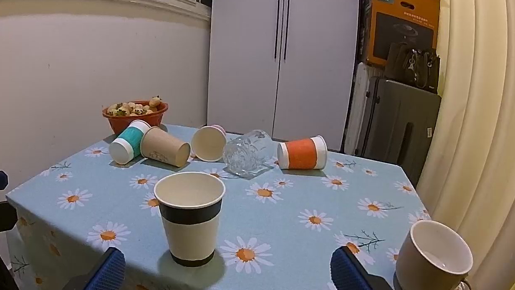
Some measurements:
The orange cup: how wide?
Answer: From the image, the width of the orange cup is estimated at 59 mm.
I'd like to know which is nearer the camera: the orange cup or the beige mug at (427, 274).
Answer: Of the orange cup and the beige mug at (427, 274), the lower depth value goes to the beige mug.
